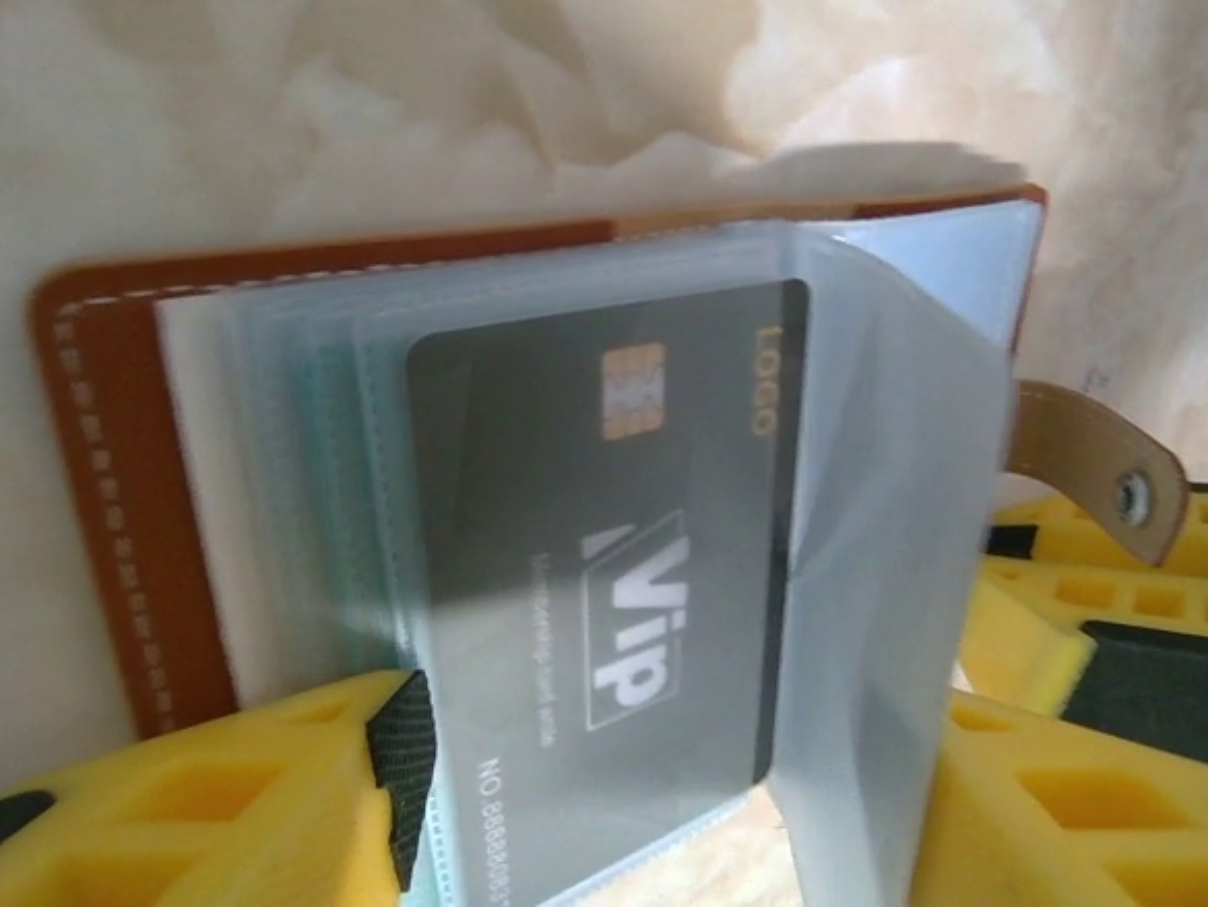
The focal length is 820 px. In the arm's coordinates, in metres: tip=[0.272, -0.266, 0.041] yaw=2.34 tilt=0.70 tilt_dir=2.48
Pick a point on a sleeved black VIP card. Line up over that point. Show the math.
Sleeved black VIP card: at (606, 536)
Going straight down, the gripper lands at: (574, 651)
Gap right in the image ~ 0.006 m
Gap up in the image ~ 0.015 m
Image right, in the arm's axes = (cos(yaw), sin(yaw)) = (cos(2.34), sin(2.34)) = (-0.696, 0.718)
Image up, in the arm's axes = (-sin(yaw), cos(yaw)) = (-0.718, -0.696)
Move = gap right * image right + gap up * image up = 0.006 * (-0.696, 0.718) + 0.015 * (-0.718, -0.696) = (-0.015, -0.006) m
New position = tip + move = (0.272, -0.266) + (-0.015, -0.006) = (0.257, -0.272) m
Distance to move = sqrt((-0.015)**2 + (-0.006)**2) = 0.016 m
Already lined up (within 0.02 m)? 0.016 < 0.02, so yes
